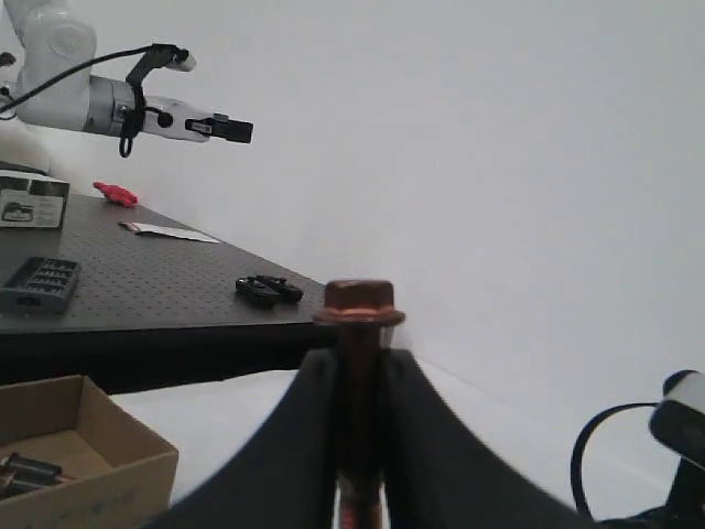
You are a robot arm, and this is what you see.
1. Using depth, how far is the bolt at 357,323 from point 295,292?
Just about 30.6 inches.
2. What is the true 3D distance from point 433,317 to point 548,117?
approx 14.2 inches
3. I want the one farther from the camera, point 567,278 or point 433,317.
That would be point 433,317.
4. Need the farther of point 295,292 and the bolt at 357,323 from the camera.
I think point 295,292.
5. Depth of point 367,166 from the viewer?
Looks like 40.0 inches.
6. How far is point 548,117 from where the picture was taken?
That's 30.8 inches.
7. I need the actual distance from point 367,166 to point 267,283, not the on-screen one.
Roughly 11.5 inches in a straight line.
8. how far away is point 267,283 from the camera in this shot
I'd say 35.6 inches.
